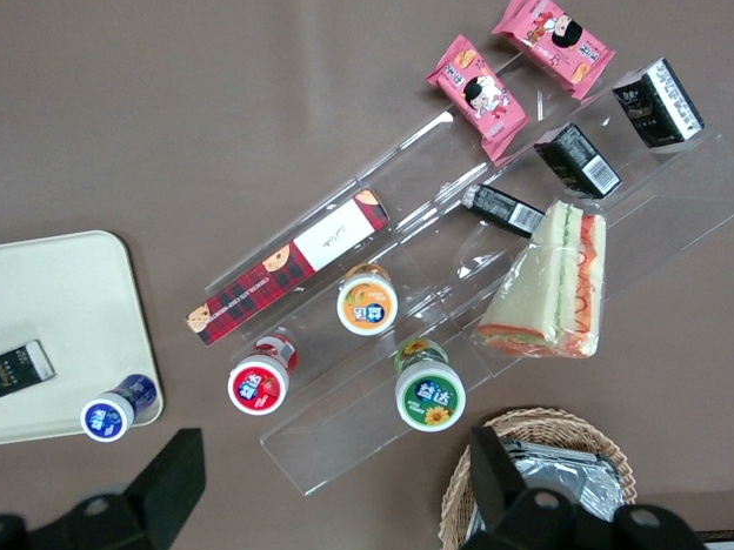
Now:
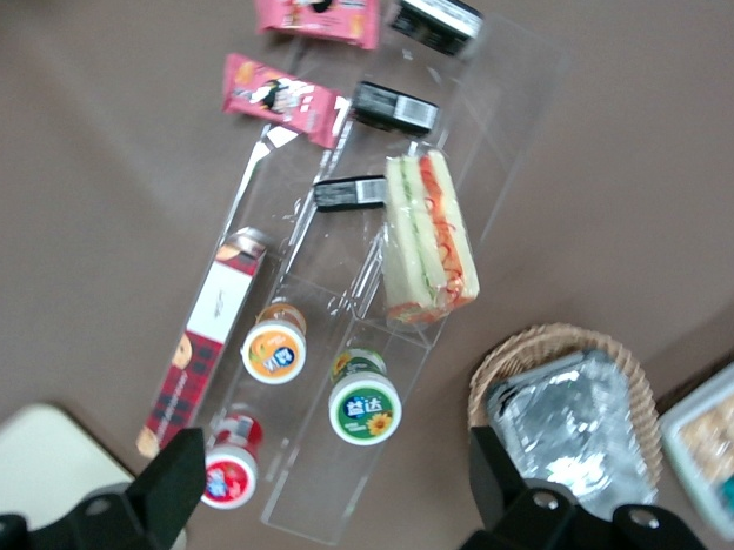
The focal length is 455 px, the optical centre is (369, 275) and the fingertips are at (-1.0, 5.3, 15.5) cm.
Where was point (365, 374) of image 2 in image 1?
[447, 367]
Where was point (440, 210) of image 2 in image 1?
[588, 269]
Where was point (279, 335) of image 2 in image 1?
[382, 293]
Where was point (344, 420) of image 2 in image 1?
[410, 395]
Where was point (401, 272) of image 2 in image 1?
[535, 300]
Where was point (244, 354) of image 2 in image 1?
[342, 292]
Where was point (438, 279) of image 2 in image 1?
[568, 324]
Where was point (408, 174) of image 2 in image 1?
[571, 223]
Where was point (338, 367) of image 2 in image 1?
[412, 348]
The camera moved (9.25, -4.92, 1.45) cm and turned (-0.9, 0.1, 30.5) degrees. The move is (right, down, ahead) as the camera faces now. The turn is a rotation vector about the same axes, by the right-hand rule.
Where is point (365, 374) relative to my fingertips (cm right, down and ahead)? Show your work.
Match in image 1: (447, 367)
Lens distortion: small
Without the rotation = (447, 367) rotated by (0.9, -0.1, -30.5) degrees = (480, 308)
Shift in x = 480 − 365 = 115 px
Pixels from centre = 480 − 369 = 111 px
Depth = (focal length × move right − pixels from centre × move ahead) ÷ shift = (455 × 9.25 − 111 × 1.45) ÷ 115 = (4208.75 − 160.95) ÷ 115 = 4047.8 ÷ 115 = 35.2 cm
Right of the camera = (x − centre x) × depth ÷ focal length = (365 − 369) × 35.2 ÷ 455 = -0.3 cm
Down from the camera = (y − centre y) × depth ÷ focal length = (374 − 275) × 35.2 ÷ 455 = 7.7 cm
Offset = (right, down, depth) − fingertips = (-0.3, 7.7, 35.2) − (-1.0, 5.3, 15.5) = (0.7, 2.4, 19.7) cm
Would closing now pinch that exact spot? no
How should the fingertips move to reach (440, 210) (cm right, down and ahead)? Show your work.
Match in image 1: (588, 269)
Lens distortion: small
Without the rotation = (588, 269) rotated by (0.9, -0.1, -30.5) degrees = (552, 152)
Shift in x = 552 − 440 = 112 px
Pixels from centre = 552 − 369 = 183 px
Depth = (focal length × move right − pixels from centre × move ahead) ÷ shift = (455 × 9.25 − 183 × 1.45) ÷ 112 = (4208.75 − 265.35) ÷ 112 = 3943.4 ÷ 112 = 35.2 cm
Right of the camera = (x − centre x) × depth ÷ focal length = (440 − 369) × 35.2 ÷ 455 = 5.5 cm
Down from the camera = (y − centre y) × depth ÷ focal length = (210 − 275) × 35.2 ÷ 455 = -5.0 cm
Offset = (right, down, depth) − fingertips = (5.5, -5.0, 35.2) − (-1.0, 5.3, 15.5) = (6.5, -10.3, 19.7) cm
Would closing now pinch that exact spot? no
